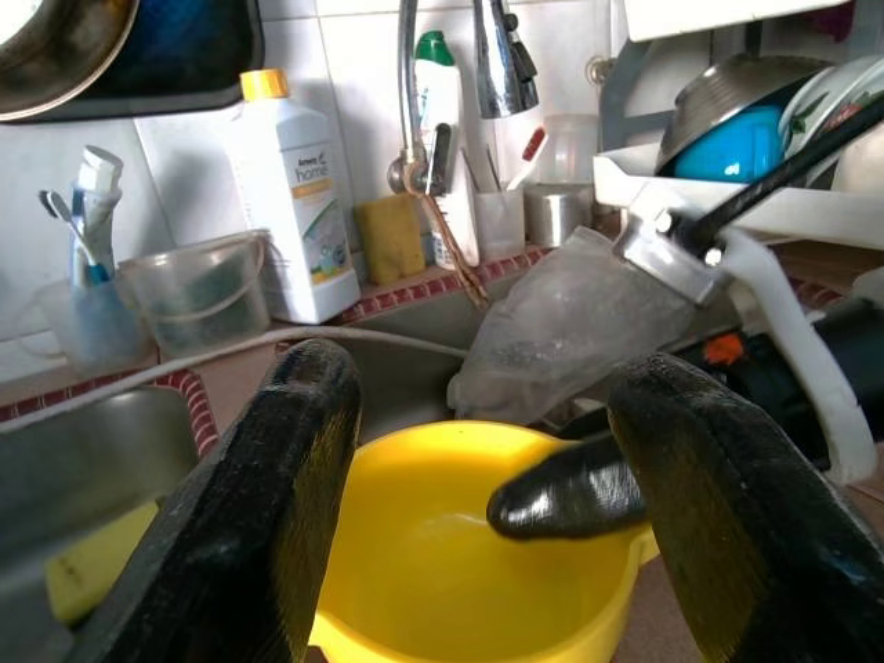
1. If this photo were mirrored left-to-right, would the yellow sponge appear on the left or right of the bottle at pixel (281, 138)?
right
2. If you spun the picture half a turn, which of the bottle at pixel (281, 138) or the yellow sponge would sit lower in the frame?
the bottle
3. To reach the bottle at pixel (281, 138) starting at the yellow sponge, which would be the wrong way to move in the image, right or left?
left
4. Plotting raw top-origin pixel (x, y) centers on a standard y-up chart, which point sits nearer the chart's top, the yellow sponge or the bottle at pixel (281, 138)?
the yellow sponge
